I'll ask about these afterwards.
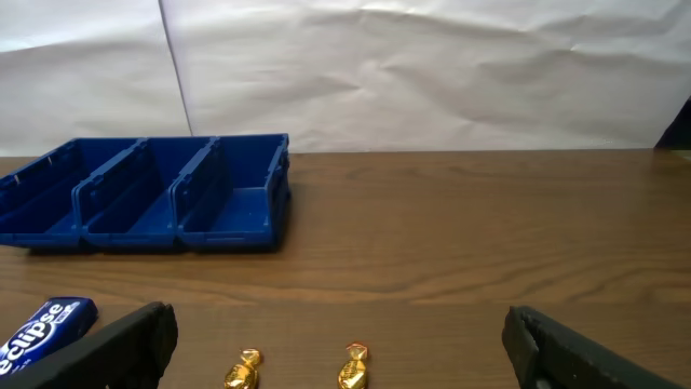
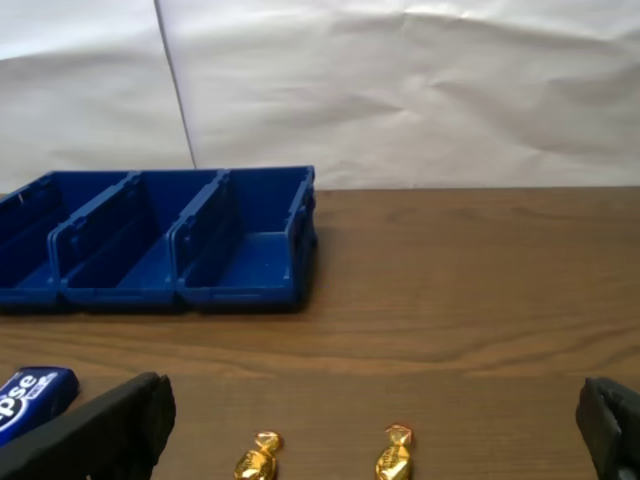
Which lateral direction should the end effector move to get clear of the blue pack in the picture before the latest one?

right

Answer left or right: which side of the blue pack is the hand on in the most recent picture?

right

